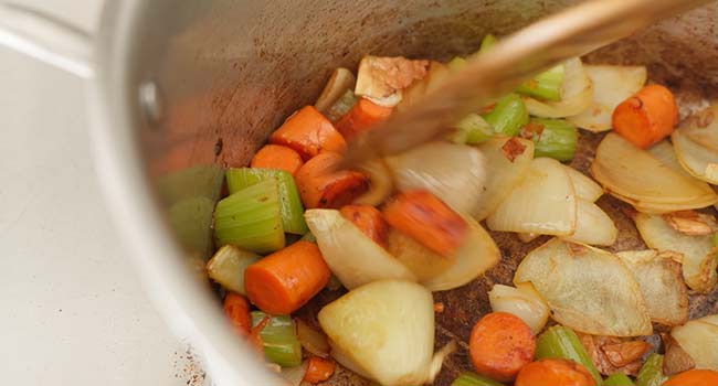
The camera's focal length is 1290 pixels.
> Check whether the width of the carrot slice seen at <286, 278> is under 0.8cm. True or false?
false
> How much distance separates the camera from the celery piece seen at <285, 194>?
42.3cm
> please estimate depth for the carrot slice seen at <286, 278>
40.1cm
